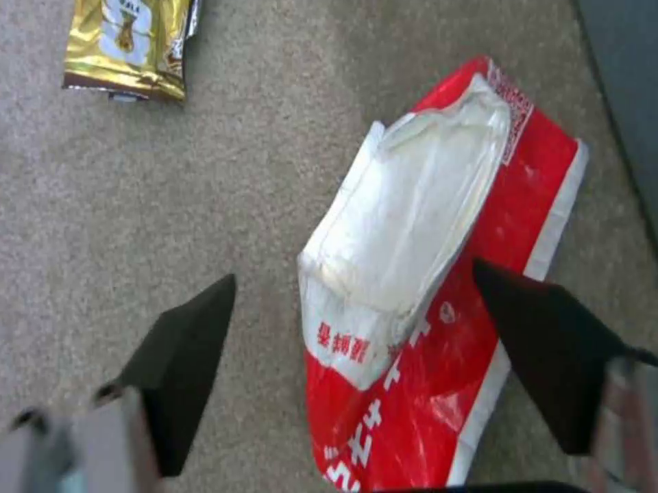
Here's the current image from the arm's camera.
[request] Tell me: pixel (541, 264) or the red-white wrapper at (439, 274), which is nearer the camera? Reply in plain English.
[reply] Looking at pixel (541, 264) and the red-white wrapper at (439, 274), what sits nearer the lens is the red-white wrapper at (439, 274).
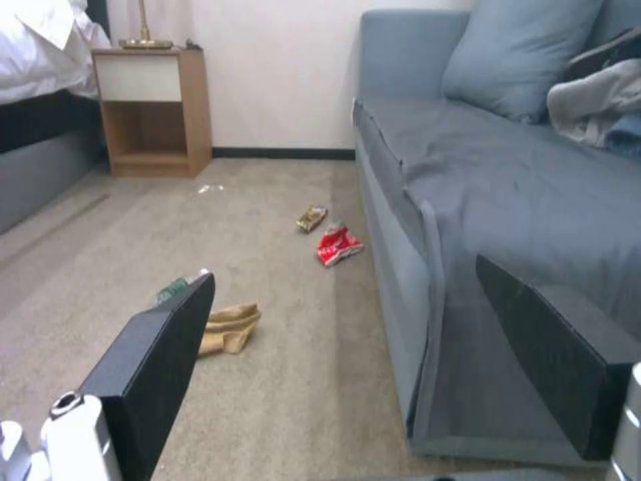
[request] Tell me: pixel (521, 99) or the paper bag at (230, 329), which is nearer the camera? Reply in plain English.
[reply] Looking at pixel (521, 99) and the paper bag at (230, 329), what sits nearer the lens is the paper bag at (230, 329).
